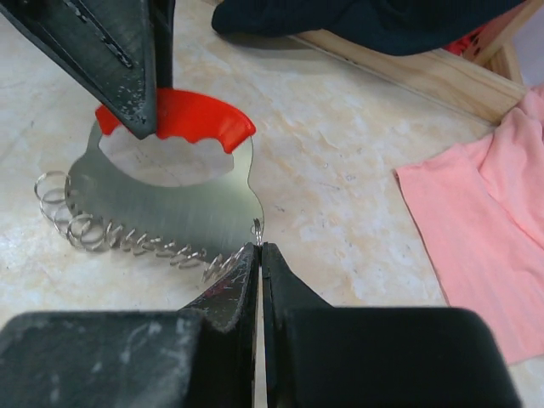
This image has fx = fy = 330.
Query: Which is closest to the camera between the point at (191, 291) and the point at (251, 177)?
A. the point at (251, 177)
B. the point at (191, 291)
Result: B
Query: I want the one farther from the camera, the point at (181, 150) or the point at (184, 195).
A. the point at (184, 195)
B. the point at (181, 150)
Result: B
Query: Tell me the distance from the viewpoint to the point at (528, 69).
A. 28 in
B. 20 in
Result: B
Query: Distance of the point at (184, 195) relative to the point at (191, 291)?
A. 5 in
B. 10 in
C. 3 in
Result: C
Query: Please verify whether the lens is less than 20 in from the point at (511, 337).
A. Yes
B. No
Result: A
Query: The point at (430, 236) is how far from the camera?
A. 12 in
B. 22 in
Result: A
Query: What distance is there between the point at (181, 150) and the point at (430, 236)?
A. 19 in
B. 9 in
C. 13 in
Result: B
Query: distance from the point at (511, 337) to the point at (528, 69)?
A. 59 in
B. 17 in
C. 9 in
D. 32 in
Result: B
